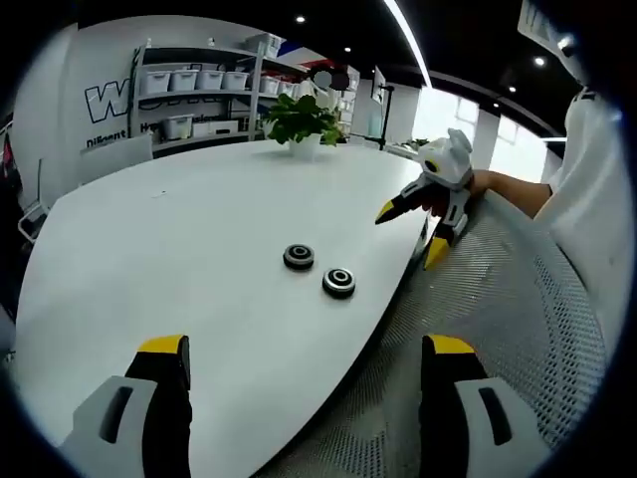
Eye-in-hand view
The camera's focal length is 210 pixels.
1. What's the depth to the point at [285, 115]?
Around 0.777 m.
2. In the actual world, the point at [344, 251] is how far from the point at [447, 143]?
That's roughly 0.235 m.
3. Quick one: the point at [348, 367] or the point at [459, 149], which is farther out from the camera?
The point at [459, 149] is further away.
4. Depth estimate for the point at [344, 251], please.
Estimated at 0.347 m.
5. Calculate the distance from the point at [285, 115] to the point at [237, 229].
Straight line: 0.667 m.
